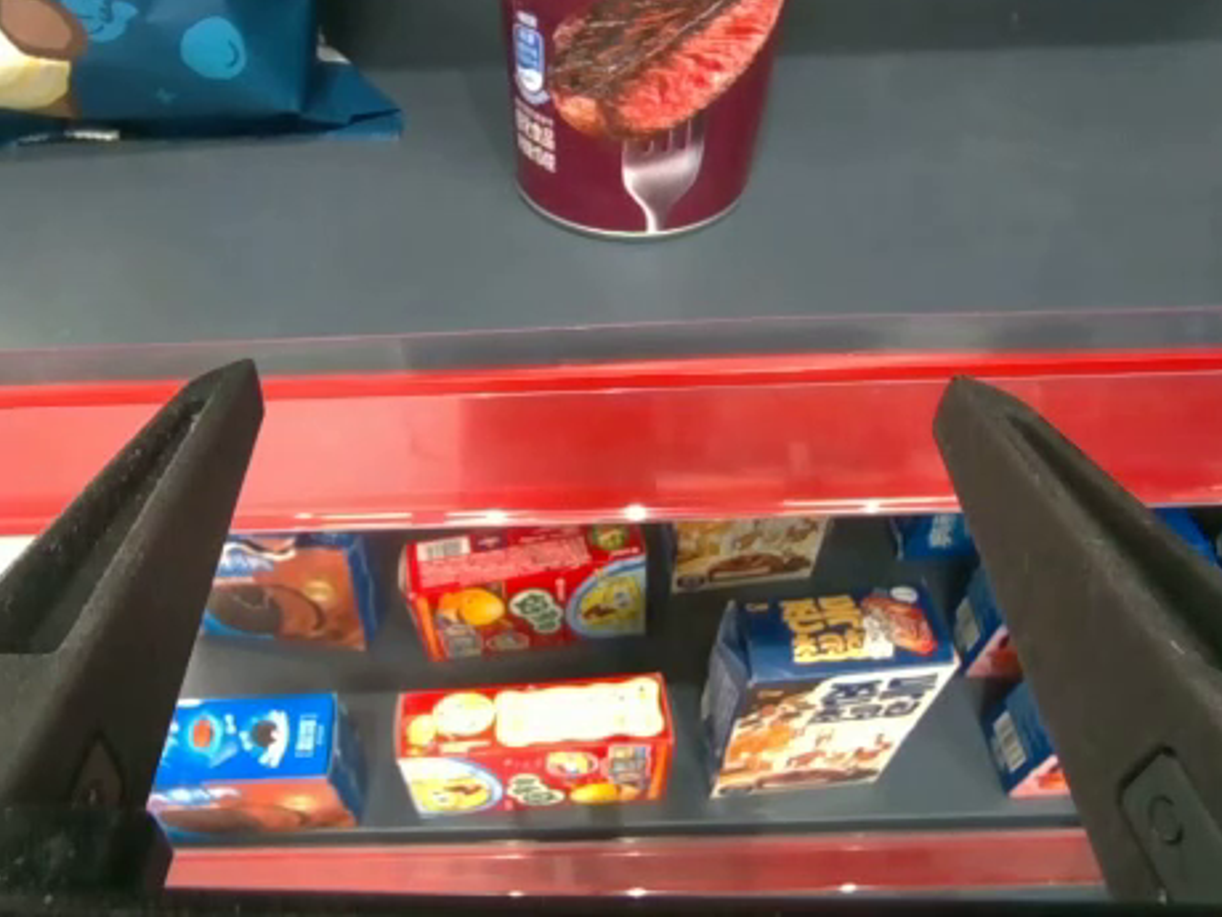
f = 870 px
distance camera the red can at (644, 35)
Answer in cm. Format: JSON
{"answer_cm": 18.5}
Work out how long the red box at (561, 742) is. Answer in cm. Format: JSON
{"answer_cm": 14.4}
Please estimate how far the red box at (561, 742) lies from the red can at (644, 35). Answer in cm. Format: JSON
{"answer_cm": 35.7}
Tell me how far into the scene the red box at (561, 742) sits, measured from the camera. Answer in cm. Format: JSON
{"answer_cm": 44.9}
